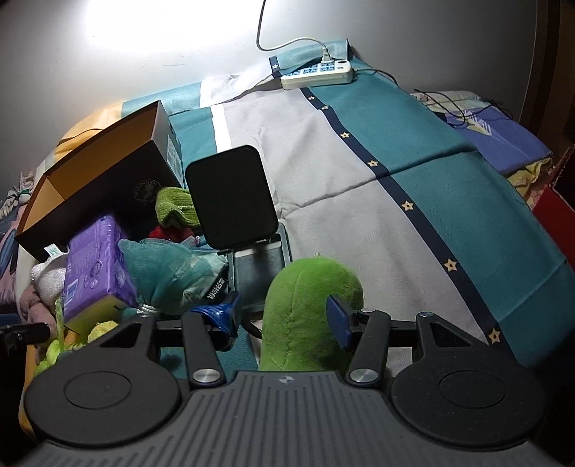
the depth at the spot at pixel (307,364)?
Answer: Around 0.163 meters.
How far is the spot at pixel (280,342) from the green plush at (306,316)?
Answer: Around 0.026 meters.
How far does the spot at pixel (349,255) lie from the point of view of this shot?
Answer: Around 0.274 meters.
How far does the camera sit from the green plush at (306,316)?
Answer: Around 0.172 meters.
